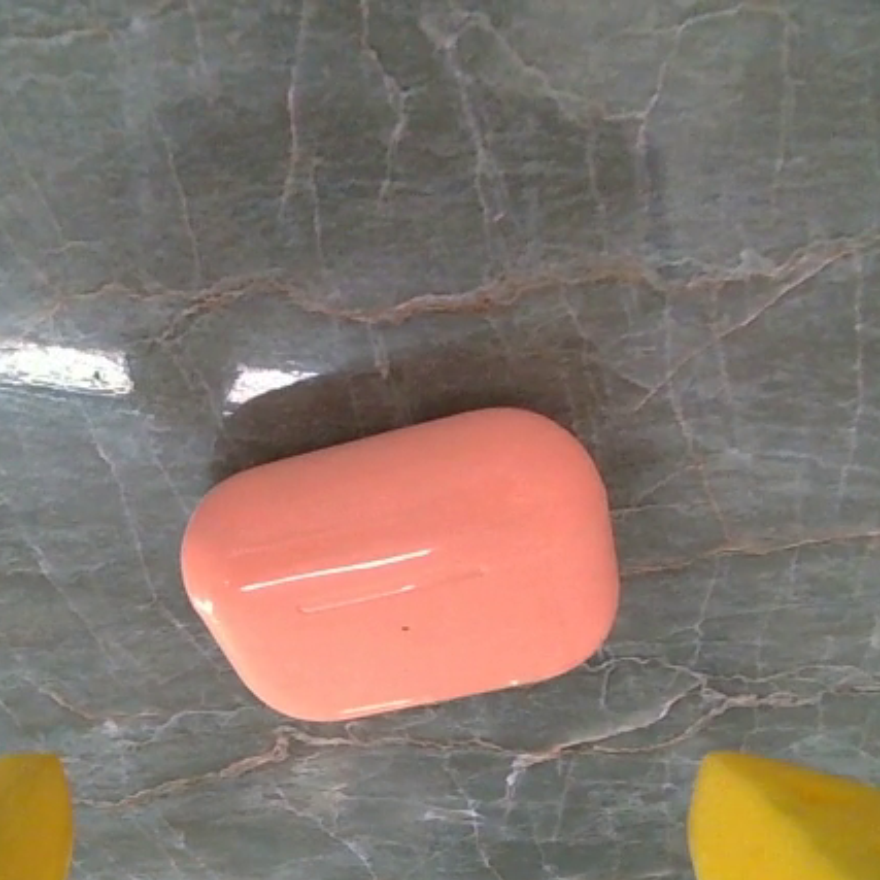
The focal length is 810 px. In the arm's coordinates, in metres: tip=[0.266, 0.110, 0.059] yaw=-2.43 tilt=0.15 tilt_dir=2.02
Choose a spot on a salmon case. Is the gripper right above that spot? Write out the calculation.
Salmon case: at (400, 563)
Where the gripper would land: (386, 638)
Error right in the picture ≈ 0.002 m
Error up in the picture ≈ 0.014 m
Picture right, in the arm's axes = (cos(yaw), sin(yaw)) = (cos(-2.43), sin(-2.43)) = (-0.757, -0.653)
Picture up, in the arm's axes = (-sin(yaw), cos(yaw)) = (0.653, -0.757)
Move = error right * picture right + error up * picture up = 0.002 * (-0.757, -0.653) + 0.014 * (0.653, -0.757) = (0.008, -0.012) m
Goal = tip + move = (0.266, 0.110) + (0.008, -0.012) = (0.274, 0.098) m
Distance to move = sqrt(0.008^2 + (-0.012)^2) = 0.014 m
Lined up (within 0.02 m)? 0.014 < 0.02, so yes
